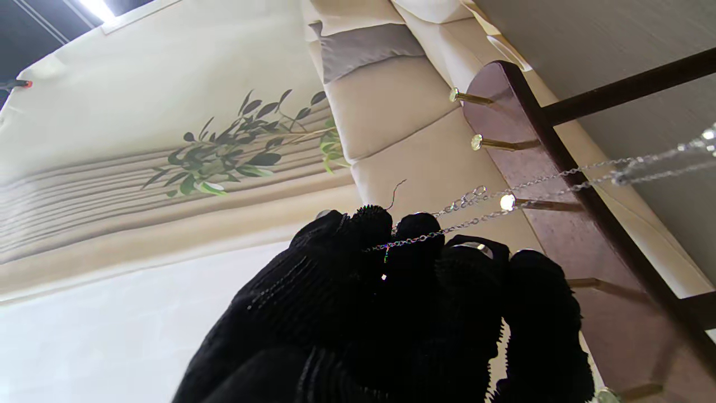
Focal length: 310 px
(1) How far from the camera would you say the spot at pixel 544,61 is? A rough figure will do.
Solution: 46 centimeters
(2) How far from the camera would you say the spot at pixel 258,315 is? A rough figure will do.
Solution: 8 centimeters
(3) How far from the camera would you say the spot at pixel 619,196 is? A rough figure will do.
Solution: 35 centimeters
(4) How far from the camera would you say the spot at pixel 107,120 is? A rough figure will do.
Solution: 65 centimeters
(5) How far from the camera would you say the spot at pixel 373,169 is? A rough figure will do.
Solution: 46 centimeters
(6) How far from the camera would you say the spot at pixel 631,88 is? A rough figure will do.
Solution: 19 centimeters
